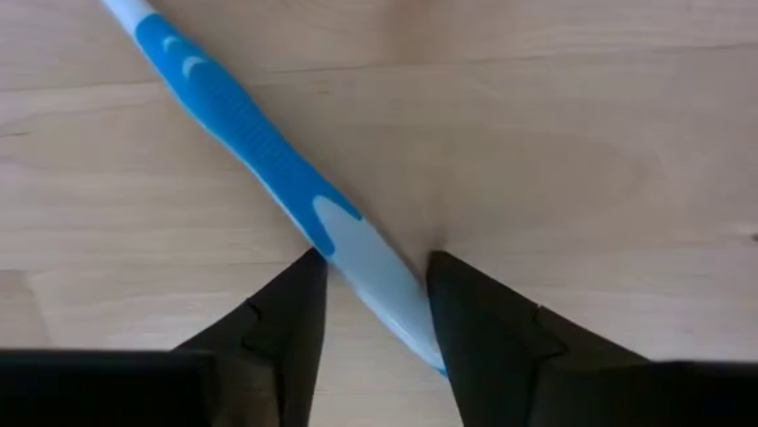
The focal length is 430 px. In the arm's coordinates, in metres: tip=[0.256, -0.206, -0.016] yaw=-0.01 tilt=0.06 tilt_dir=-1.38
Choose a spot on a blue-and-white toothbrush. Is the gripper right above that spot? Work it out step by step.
Blue-and-white toothbrush: at (329, 220)
Spot straight below the gripper: (377, 267)
Gap right in the image ≈ -0.012 m
Gap up in the image ≈ 0.020 m
Image right, in the arm's axes = (cos(yaw), sin(yaw)) = (cos(-0.01), sin(-0.01)) = (1.000, -0.010)
Image up, in the arm's axes = (-sin(yaw), cos(yaw)) = (0.010, 1.000)
Move = gap right · image right + gap up · image up = -0.012 · (1.000, -0.010) + 0.020 · (0.010, 1.000) = (-0.012, 0.020) m
New position = tip + move = (0.256, -0.206) + (-0.012, 0.020) = (0.244, -0.186) m
Distance to move = √((-0.012)² + 0.020²) = 0.023 m
Lined up (within 0.02 m)? 0.023 ≥ 0.02, so no
